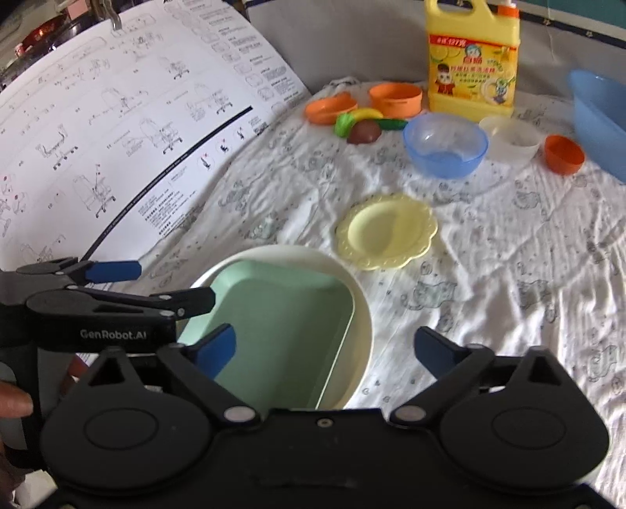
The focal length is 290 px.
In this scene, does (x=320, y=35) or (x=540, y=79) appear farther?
(x=320, y=35)

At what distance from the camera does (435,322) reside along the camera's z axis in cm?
22.0

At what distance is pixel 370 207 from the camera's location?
0.305m

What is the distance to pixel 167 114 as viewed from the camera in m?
0.417

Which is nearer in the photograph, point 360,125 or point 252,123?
point 360,125

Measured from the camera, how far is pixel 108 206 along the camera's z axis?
0.349 m

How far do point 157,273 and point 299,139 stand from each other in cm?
29.9

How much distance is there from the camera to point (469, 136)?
31.7cm

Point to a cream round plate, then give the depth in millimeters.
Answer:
(362, 313), 218 millimeters

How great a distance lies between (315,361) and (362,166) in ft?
0.830

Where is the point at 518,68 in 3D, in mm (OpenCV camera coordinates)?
(382, -372, 379)

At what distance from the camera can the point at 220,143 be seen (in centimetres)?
47.2

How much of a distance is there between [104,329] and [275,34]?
77.2cm

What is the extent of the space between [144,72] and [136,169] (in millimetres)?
222

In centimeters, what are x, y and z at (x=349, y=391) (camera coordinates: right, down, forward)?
(1.7, 8.8, 18.0)

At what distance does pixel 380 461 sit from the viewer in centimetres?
4.3

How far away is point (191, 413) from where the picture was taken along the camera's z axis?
5.2 centimetres

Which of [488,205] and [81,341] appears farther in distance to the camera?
[488,205]
